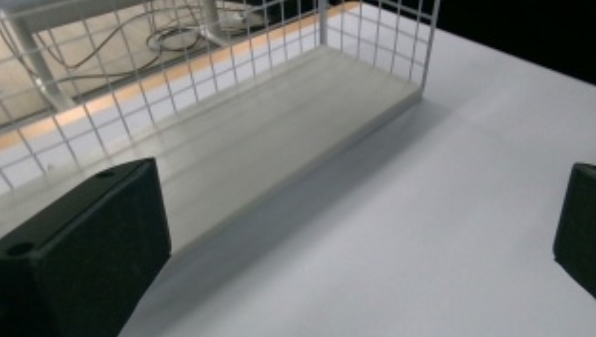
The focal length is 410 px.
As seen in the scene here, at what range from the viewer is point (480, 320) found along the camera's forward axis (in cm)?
25.7

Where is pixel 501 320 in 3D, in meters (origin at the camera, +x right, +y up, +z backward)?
(0.134, -0.100, -0.256)

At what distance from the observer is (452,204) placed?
0.335 metres

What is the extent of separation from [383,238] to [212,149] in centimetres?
17.2

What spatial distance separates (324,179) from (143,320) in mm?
177

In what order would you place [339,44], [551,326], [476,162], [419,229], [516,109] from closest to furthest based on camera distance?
1. [551,326]
2. [419,229]
3. [476,162]
4. [516,109]
5. [339,44]

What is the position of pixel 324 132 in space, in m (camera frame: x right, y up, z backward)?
(0.026, 0.034, -0.391)

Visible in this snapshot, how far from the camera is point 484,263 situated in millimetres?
290

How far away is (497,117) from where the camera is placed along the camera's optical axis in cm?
42.5

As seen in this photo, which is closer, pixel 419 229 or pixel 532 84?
pixel 419 229

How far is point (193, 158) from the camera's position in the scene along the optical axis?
0.371 m

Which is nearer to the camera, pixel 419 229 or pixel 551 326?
pixel 551 326

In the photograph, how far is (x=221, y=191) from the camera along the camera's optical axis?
13.30 inches

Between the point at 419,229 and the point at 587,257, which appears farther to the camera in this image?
the point at 419,229

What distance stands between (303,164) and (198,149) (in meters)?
0.096

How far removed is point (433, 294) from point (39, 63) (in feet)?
5.575

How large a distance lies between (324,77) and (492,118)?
7.37 inches

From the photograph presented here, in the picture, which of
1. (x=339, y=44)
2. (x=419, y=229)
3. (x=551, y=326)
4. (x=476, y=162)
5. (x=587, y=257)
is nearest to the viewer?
(x=587, y=257)

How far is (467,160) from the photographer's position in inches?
14.81

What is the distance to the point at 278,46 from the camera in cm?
55.1

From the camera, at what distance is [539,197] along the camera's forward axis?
0.338 m

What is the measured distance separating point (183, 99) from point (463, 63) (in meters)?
0.342

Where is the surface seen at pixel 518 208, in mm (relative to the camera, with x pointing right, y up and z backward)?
(185, -33, -329)
